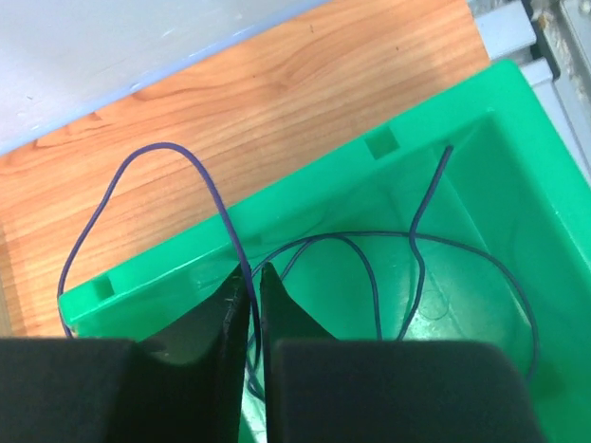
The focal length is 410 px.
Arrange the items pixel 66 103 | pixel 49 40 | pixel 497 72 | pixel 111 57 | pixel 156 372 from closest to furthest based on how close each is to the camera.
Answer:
1. pixel 156 372
2. pixel 497 72
3. pixel 49 40
4. pixel 111 57
5. pixel 66 103

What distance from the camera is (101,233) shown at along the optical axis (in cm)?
20.7

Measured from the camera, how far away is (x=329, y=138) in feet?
0.605

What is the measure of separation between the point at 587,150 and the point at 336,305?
5.79 inches

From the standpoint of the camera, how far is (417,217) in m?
0.171

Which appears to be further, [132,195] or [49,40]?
[132,195]

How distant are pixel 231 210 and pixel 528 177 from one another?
7.3cm

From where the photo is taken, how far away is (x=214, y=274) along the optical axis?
0.473 feet

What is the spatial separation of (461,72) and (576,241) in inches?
4.14

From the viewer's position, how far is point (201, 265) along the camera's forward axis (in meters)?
0.120

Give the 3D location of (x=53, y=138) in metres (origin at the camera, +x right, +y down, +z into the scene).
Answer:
(-0.133, -0.046, 0.215)

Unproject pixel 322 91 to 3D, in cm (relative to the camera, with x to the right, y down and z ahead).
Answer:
(1.2, -5.9, 18.6)

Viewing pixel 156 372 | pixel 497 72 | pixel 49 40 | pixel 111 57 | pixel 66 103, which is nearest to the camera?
pixel 156 372

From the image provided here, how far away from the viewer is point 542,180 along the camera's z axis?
0.095 m

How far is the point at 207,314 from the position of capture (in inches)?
3.65

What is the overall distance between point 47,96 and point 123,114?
3.5 cm

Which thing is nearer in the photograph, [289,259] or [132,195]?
[289,259]

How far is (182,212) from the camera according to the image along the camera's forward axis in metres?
0.198

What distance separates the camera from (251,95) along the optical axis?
193 millimetres

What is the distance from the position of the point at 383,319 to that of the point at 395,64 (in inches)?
4.32

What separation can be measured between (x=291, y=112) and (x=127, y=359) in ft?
0.550

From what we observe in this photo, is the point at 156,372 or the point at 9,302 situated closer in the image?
the point at 156,372

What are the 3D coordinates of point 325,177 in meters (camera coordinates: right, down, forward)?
(0.008, -0.011, 0.106)
